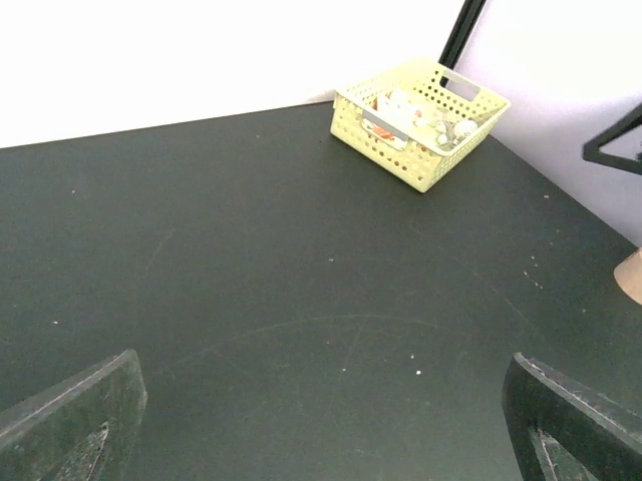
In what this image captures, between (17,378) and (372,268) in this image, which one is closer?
(17,378)

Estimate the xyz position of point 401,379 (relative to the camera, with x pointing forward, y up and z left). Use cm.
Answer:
(39.7, -13.8, -8.0)

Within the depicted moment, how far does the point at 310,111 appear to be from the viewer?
70.5 cm

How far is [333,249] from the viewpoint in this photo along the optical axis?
0.49 m

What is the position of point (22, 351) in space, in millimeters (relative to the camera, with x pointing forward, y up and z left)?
(337, -94, 260)

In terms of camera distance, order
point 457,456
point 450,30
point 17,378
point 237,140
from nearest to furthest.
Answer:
point 17,378
point 457,456
point 237,140
point 450,30

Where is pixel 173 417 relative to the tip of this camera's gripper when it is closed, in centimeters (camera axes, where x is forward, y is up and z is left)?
(23.3, -11.4, 12.7)

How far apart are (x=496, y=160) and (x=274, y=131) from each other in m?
0.41

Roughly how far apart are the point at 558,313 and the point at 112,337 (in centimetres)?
52.1

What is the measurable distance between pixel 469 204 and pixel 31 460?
63.4 centimetres

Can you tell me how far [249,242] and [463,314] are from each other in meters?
0.27

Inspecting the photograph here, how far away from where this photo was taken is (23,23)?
43.6 centimetres

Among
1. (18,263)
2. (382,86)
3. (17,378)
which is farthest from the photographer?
(382,86)

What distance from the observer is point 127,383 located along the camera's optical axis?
0.290ft

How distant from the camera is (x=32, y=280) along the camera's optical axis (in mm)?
382

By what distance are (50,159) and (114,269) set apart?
0.660ft

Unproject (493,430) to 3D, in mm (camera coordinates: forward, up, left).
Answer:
(381, -183, -167)

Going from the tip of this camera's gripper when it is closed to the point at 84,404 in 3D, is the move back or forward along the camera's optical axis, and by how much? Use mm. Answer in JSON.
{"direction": "back", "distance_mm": 23}

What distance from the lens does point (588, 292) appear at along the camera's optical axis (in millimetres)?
546

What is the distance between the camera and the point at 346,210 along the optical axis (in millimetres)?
548

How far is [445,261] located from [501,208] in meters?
0.18

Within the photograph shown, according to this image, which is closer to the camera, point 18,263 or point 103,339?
point 103,339

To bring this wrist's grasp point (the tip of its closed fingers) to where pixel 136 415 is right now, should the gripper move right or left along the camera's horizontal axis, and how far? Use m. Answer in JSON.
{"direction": "left", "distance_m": 0.045}

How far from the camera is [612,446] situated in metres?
0.06

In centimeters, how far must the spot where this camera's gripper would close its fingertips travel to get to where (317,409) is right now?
28.9

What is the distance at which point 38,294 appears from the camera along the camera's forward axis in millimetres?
374

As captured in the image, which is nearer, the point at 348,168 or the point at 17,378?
the point at 17,378
